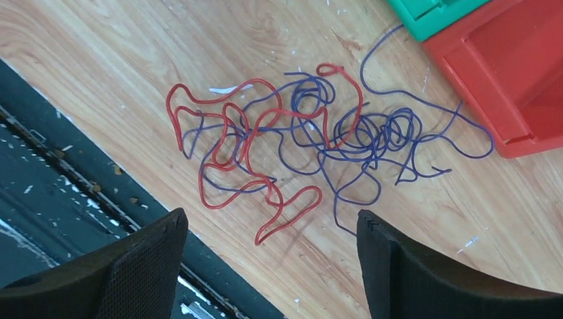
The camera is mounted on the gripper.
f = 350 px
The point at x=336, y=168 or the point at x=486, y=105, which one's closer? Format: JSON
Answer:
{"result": "point at x=486, y=105"}
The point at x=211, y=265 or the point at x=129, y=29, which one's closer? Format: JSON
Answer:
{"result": "point at x=129, y=29"}
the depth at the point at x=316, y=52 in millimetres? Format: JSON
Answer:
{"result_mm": 281}
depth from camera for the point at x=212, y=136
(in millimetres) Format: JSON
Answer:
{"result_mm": 289}
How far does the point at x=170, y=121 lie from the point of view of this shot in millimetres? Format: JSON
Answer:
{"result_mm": 284}
